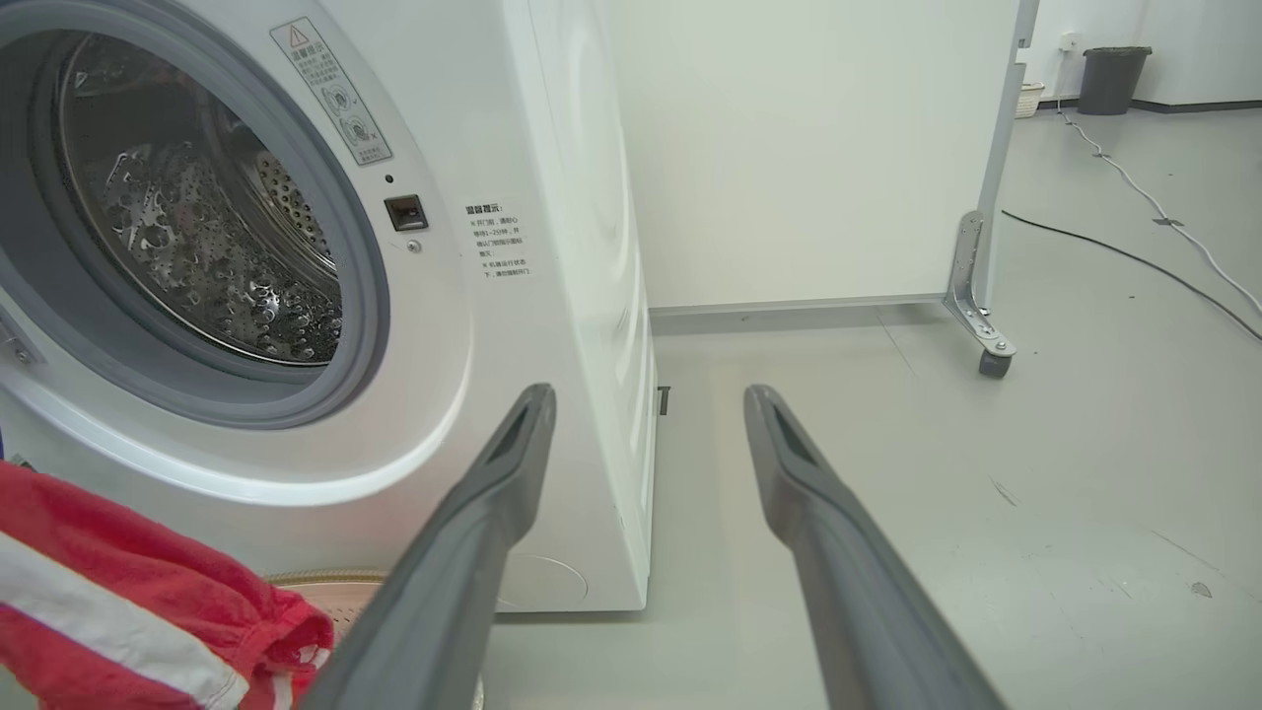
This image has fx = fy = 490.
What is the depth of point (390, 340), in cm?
34.3
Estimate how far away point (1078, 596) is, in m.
0.477
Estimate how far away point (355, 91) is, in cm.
25.0
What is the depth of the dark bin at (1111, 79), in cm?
208.9
